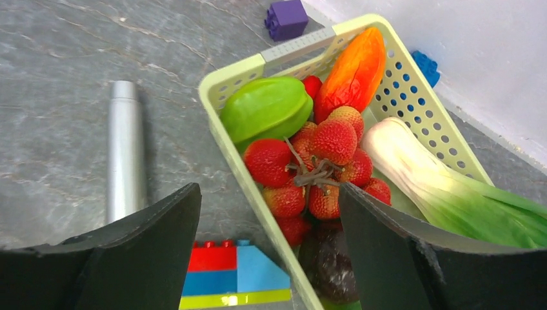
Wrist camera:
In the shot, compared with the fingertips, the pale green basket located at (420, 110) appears higher.
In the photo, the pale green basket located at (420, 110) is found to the right of the gripper.
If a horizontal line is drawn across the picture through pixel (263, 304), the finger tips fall above it.
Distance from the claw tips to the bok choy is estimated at 0.186m.
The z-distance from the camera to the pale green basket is 0.289m.
